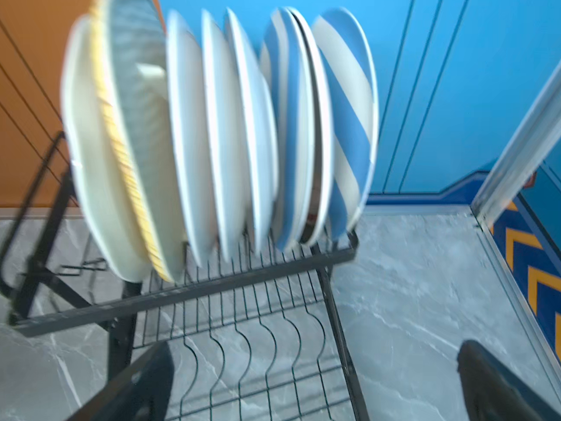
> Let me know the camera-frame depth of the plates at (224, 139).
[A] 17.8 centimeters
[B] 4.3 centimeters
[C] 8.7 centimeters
[A]
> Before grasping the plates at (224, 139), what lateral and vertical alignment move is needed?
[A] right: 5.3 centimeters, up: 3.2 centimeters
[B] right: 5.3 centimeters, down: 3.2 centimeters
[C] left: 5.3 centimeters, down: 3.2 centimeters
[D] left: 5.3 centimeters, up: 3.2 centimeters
[D]
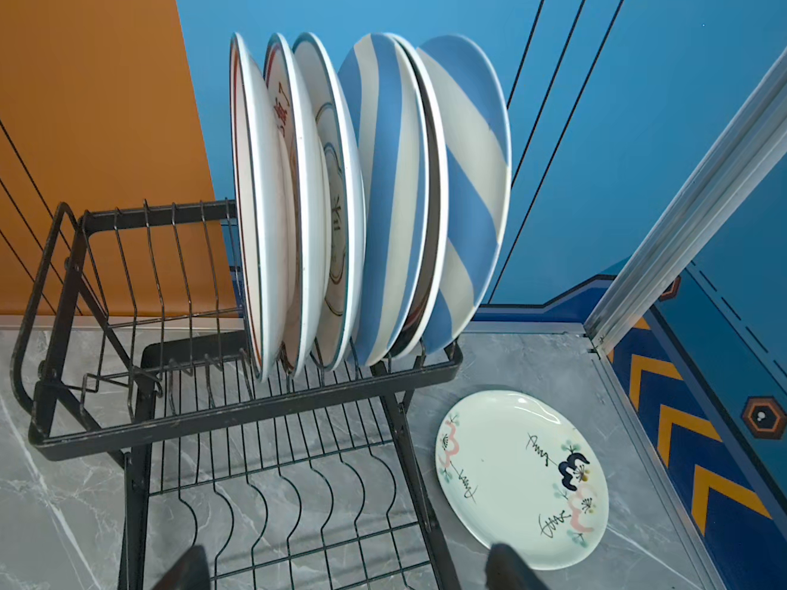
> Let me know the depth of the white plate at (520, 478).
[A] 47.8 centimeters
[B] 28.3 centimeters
[A]
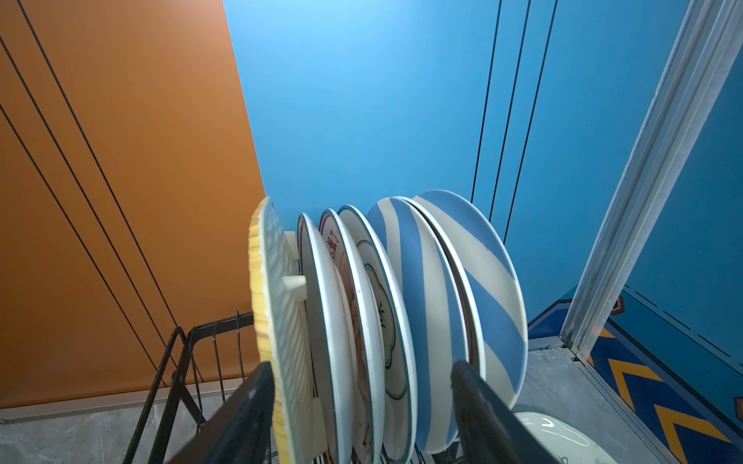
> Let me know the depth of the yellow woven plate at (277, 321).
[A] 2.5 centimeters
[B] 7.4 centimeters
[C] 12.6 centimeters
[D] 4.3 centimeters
[C]
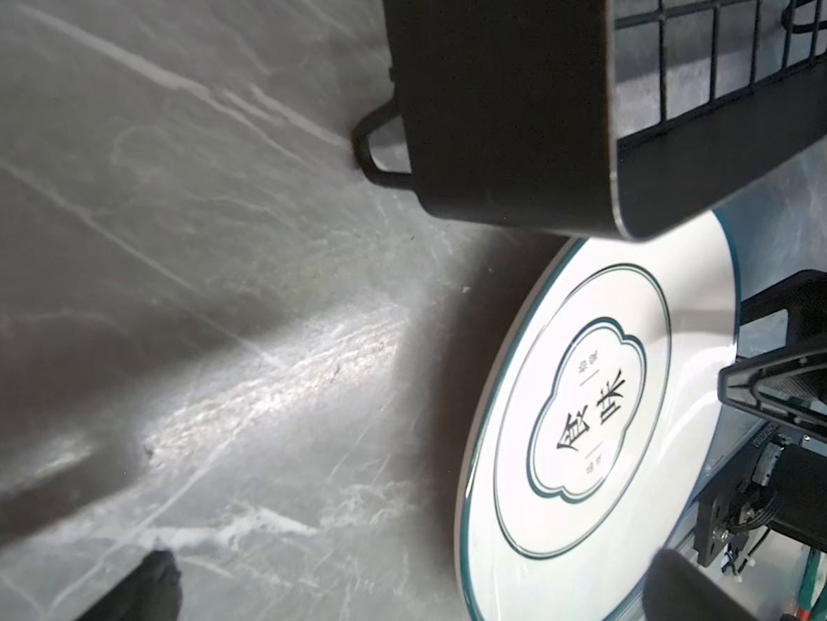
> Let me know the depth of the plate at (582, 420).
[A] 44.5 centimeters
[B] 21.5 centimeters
[B]
